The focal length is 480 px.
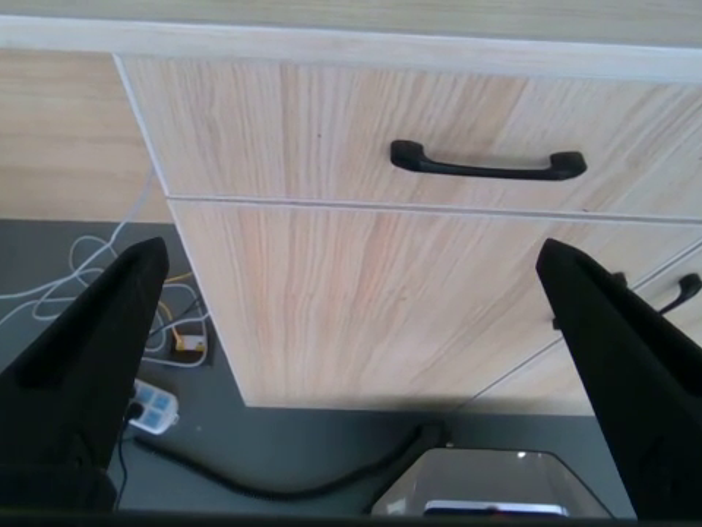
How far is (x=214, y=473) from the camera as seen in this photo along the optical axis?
0.897m

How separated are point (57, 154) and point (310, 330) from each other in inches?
26.27

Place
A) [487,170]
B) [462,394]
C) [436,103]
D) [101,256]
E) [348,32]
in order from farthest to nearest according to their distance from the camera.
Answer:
1. [101,256]
2. [462,394]
3. [487,170]
4. [436,103]
5. [348,32]

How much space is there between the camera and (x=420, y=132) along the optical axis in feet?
0.982

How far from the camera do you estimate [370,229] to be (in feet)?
1.280

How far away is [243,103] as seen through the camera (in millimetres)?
273

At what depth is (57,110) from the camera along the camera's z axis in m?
0.809

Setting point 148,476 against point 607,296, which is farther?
point 148,476

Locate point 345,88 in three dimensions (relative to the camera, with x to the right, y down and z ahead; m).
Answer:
(-0.003, -0.095, 0.267)

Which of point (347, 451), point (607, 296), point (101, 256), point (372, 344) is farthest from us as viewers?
point (101, 256)

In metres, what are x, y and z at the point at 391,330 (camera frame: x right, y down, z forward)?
(0.047, 0.080, 0.584)

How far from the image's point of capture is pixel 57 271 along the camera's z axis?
3.332ft

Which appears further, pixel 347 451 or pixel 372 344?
pixel 347 451

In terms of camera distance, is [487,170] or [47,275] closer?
[487,170]

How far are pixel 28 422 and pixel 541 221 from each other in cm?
37.9

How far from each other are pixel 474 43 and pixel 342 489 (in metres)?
0.860

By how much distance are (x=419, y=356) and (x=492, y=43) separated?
1.595 ft

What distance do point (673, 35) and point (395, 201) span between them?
179mm

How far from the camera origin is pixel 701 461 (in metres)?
0.079

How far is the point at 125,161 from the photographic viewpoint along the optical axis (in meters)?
0.923

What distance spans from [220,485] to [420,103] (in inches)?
33.15

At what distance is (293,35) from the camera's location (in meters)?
0.236

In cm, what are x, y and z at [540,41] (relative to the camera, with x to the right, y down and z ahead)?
(9.3, -11.0, 24.8)
